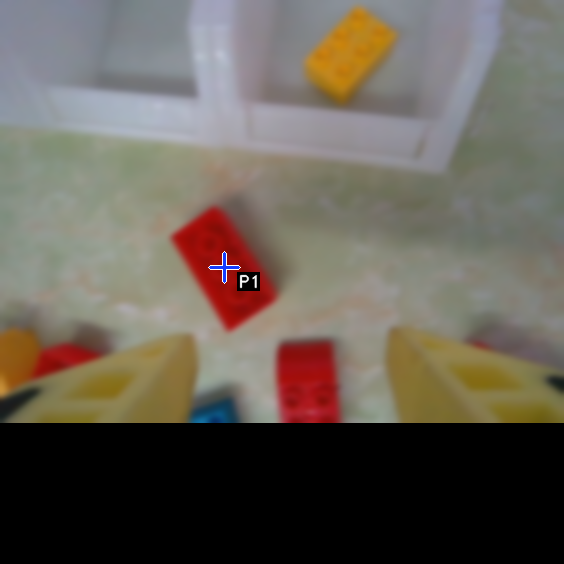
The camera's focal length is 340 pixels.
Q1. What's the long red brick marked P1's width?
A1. 1.4 inches

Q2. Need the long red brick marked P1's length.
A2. 2.6 inches

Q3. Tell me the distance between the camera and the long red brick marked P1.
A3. 7.7 inches

